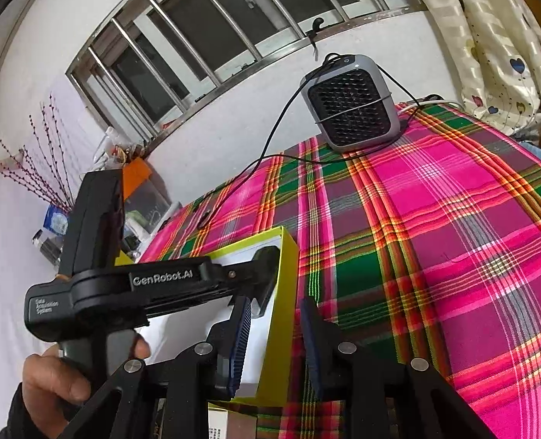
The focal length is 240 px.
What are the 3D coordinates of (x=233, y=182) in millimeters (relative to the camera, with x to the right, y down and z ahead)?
(-88, -89, 552)

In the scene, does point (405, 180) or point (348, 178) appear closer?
point (405, 180)

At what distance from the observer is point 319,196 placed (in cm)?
29.7

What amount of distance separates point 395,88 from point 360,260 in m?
0.607

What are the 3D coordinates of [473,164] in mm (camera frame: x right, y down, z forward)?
(211, -64, 176)

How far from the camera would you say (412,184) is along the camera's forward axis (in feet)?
0.697

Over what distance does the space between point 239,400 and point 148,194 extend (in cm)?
77.4

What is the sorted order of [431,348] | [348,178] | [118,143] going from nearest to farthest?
[431,348] → [348,178] → [118,143]

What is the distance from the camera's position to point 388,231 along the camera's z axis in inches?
7.29

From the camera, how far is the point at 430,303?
0.121 meters

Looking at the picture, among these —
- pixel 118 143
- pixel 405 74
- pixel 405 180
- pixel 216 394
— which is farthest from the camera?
pixel 118 143

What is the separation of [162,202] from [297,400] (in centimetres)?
80.8

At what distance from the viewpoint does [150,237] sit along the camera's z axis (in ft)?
2.187

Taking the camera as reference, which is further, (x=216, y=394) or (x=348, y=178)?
(x=348, y=178)

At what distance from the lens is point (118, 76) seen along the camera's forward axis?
25.39 inches

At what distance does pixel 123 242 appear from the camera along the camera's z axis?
2.220 ft

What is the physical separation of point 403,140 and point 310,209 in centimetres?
17.1

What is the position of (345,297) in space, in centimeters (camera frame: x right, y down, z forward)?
(5.6, 5.8, 16.5)

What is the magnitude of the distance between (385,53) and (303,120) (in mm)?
337

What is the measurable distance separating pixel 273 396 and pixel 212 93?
0.749 m

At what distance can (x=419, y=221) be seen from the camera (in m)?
0.174

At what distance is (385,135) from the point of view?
0.962 ft
